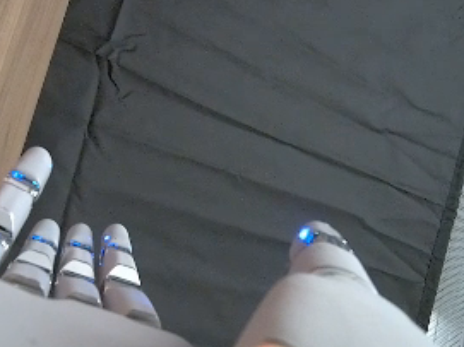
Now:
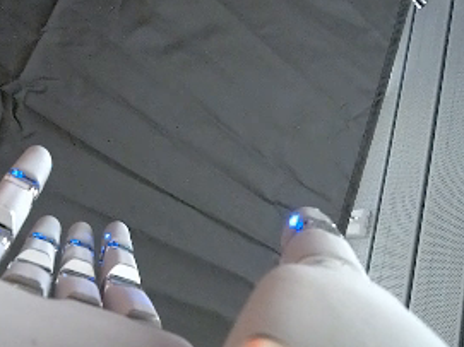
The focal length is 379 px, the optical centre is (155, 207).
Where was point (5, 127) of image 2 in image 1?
[103, 90]
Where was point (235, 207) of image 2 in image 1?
[338, 141]
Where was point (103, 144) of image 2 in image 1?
[196, 93]
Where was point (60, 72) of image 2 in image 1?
[147, 27]
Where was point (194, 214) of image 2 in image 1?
[294, 153]
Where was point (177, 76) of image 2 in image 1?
[263, 8]
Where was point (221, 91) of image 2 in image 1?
[313, 16]
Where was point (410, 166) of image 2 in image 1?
out of view
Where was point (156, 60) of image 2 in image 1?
out of view
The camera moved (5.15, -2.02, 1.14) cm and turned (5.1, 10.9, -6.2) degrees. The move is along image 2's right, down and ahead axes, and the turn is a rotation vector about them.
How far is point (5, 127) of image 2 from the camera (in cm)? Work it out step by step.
Same point in image 1: (103, 90)
Lens distortion: small, but non-square pixels can throw off triangulation
Estimated depth ≈ 59.6 cm
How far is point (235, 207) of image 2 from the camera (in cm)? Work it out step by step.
Same point in image 1: (338, 141)
Lens distortion: small, but non-square pixels can throw off triangulation
Estimated depth ≈ 79.2 cm
